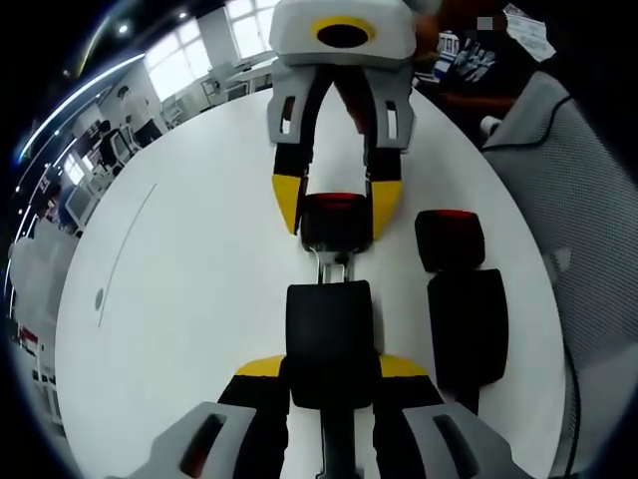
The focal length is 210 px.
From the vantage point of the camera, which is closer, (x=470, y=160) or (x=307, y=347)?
(x=307, y=347)

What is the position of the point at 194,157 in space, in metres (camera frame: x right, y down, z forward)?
(-0.255, -0.182, 0.310)

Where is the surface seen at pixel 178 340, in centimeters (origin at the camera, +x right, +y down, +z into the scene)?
(-13.6, 7.9, 14.4)

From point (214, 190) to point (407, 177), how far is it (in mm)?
233

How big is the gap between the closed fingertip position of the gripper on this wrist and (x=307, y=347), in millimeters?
23

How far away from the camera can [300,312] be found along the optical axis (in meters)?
0.114

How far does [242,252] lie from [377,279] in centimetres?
11.9

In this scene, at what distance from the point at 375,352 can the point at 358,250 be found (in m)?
0.078

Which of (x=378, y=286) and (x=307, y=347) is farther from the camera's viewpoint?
(x=378, y=286)

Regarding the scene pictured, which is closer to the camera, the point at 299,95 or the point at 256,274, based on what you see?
the point at 299,95

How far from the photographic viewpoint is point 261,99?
43.2 cm

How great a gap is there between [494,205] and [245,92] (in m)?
2.226

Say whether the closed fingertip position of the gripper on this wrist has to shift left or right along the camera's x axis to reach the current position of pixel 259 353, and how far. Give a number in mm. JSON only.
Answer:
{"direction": "left", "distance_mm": 54}

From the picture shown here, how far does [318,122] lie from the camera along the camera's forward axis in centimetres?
28.9

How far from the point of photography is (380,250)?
0.163 meters

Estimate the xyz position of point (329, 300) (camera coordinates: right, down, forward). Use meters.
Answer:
(0.000, 0.027, 0.117)

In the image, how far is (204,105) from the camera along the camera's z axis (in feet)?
9.129

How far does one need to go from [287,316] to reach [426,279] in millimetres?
103

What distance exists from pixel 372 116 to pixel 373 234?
8.7 cm

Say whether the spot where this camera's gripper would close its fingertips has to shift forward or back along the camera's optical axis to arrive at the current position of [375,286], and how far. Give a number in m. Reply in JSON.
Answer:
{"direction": "forward", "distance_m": 0.034}

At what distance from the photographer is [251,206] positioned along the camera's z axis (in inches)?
8.21

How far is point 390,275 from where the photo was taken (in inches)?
5.99

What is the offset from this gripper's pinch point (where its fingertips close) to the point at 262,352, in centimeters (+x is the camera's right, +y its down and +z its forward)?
(-5.1, 1.3, 1.9)

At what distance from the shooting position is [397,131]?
11.9 centimetres

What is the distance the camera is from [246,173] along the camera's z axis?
242mm

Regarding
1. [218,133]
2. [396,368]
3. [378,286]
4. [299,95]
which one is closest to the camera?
[396,368]

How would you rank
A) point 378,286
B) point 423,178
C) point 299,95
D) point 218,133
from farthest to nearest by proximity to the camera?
point 218,133, point 423,178, point 378,286, point 299,95
